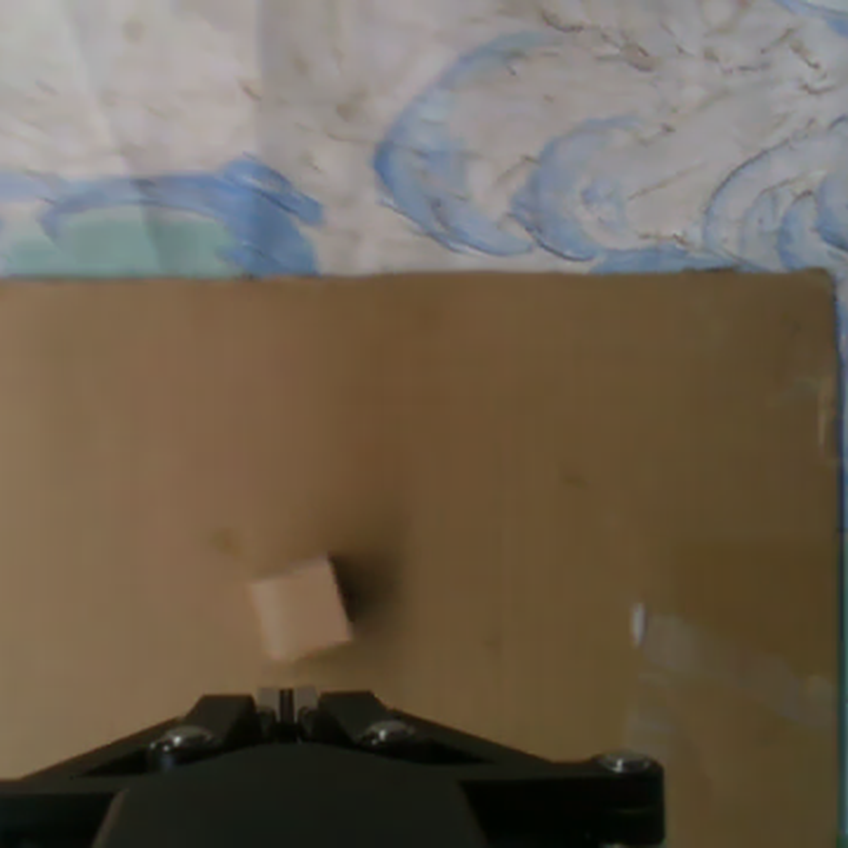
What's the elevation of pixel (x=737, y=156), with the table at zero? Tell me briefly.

It's 0mm up.

